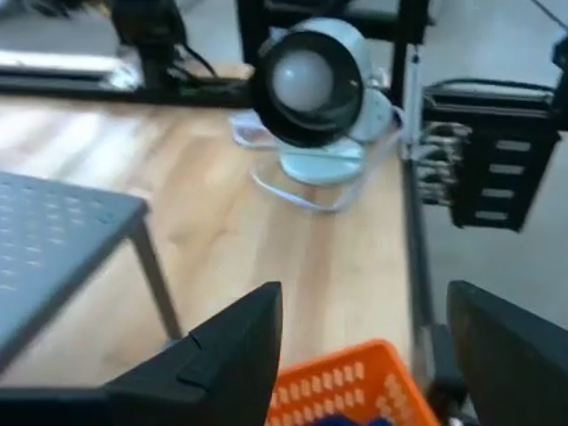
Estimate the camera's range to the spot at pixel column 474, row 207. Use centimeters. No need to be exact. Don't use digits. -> sixty-six centimetres
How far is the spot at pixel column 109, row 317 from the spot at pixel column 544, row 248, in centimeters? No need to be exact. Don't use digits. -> one hundred fifty-one centimetres
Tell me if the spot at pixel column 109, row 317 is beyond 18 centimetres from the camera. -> yes
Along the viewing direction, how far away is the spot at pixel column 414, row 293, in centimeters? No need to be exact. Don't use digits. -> thirty-six centimetres
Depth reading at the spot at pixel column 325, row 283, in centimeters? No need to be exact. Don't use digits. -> thirty-eight centimetres
